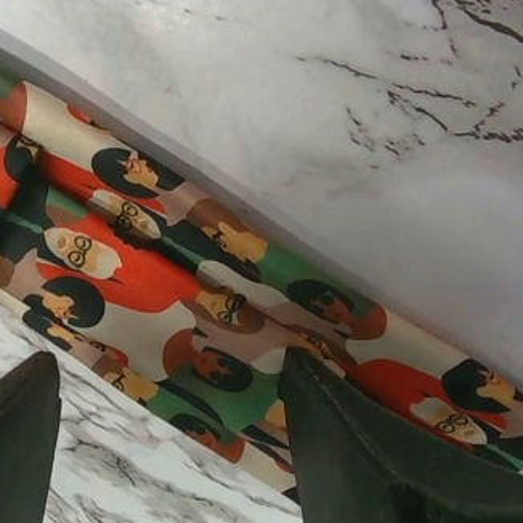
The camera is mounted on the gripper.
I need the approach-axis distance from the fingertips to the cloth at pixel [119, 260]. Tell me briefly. 0.5 inches ahead.
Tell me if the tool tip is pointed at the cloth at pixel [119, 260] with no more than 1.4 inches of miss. yes
